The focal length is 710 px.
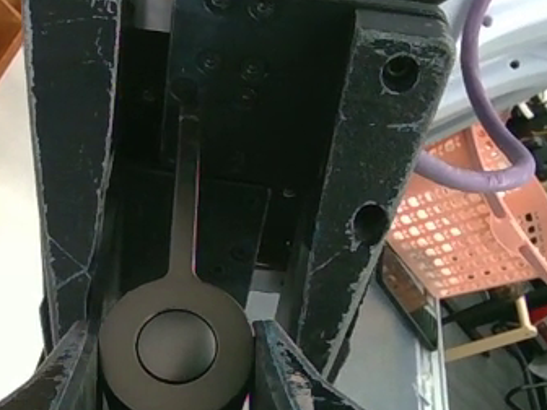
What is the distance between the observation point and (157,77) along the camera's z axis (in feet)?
0.536

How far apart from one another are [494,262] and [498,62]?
1.855 ft

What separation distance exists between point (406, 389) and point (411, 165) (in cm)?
75.6

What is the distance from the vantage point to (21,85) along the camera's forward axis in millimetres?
520

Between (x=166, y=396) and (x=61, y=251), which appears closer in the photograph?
(x=166, y=396)

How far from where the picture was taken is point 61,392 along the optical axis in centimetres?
9.5

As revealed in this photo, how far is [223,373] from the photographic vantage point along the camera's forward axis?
12.9cm

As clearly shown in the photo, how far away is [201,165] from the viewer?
170mm

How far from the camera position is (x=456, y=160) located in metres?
0.878

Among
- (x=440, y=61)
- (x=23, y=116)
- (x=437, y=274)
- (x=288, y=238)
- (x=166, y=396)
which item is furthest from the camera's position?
(x=437, y=274)

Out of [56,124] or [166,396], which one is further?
[56,124]

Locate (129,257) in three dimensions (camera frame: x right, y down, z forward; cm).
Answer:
(-3.7, 1.3, 17.5)

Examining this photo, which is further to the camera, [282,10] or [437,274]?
[437,274]

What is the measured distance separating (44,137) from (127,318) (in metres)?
0.046

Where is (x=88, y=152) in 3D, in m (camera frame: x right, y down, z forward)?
(-0.040, -0.011, 0.150)

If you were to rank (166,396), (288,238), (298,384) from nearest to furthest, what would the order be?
(298,384)
(166,396)
(288,238)

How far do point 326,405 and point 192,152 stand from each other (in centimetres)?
8.3

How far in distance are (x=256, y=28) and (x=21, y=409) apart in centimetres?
9.7

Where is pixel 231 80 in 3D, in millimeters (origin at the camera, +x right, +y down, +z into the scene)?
(-10, -28, 161)

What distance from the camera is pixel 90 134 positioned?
14.9 centimetres

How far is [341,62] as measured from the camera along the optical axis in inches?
6.11

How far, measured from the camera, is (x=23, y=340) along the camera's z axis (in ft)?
1.403
